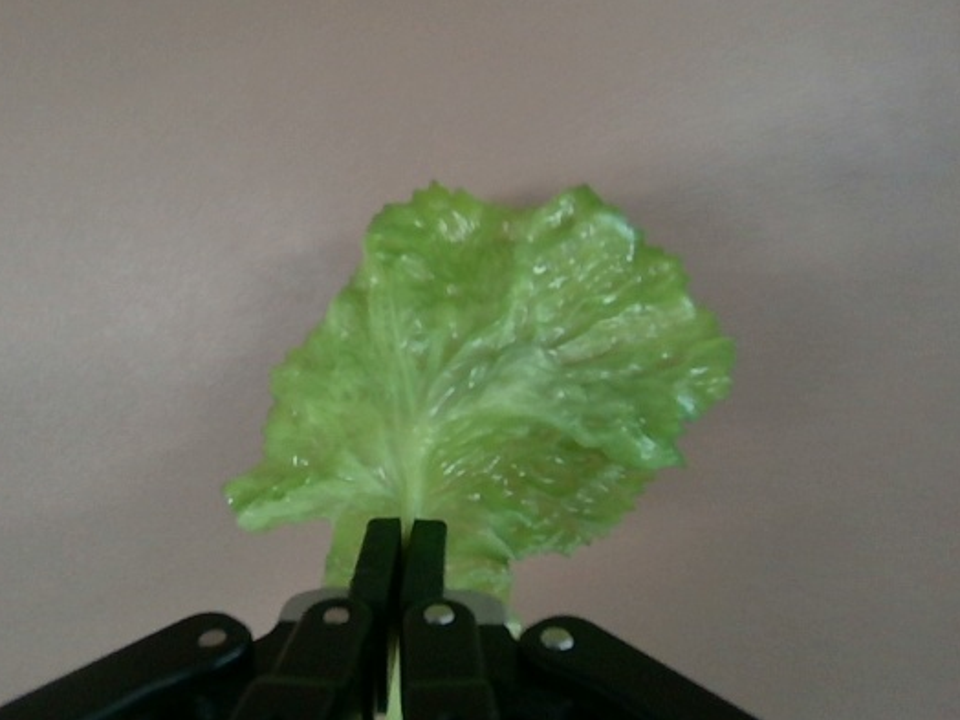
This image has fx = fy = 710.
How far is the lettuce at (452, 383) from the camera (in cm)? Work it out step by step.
Actual size ≈ 9.5 cm
Opposite edges: (332, 301), (631, 505)
Size in the image = √((631 − 332)² + (505 − 301)²) = 362 px
Depth = focal length × actual size ÷ size in the image = 710 × 9.5 ÷ 362 = 18.6 cm
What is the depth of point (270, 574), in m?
0.30
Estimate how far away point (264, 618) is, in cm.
30.6
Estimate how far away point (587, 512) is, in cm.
17.9
